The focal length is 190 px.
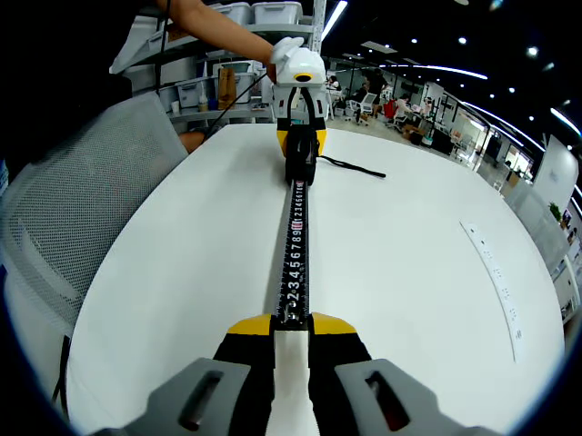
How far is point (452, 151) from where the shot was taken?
11.357 feet

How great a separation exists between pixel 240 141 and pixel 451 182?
0.609 meters

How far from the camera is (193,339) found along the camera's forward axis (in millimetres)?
125

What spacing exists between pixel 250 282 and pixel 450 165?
0.817m

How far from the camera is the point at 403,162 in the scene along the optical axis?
0.448 meters

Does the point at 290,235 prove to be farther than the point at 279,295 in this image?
Yes

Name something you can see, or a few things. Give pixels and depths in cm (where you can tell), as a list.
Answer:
- blade (296,263): 16.8 cm
- case (299,152): 24.9 cm
- grey mesh chair (86,209)

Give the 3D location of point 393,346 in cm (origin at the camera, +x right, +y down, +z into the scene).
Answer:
(8.9, 11.0, 13.1)

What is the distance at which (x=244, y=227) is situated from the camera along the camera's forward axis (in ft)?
0.738

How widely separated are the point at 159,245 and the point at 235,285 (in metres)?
0.114

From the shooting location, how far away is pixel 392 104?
12.349 feet

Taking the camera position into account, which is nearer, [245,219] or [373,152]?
[245,219]

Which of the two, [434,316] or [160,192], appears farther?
[160,192]

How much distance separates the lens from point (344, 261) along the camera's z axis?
201mm

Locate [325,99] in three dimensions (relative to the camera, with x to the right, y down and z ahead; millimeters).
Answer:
(53, -216, 278)

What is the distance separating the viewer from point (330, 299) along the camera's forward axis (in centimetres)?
16.7

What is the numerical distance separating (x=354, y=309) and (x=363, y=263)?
5.6 centimetres

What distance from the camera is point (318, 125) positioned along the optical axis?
11.45 inches
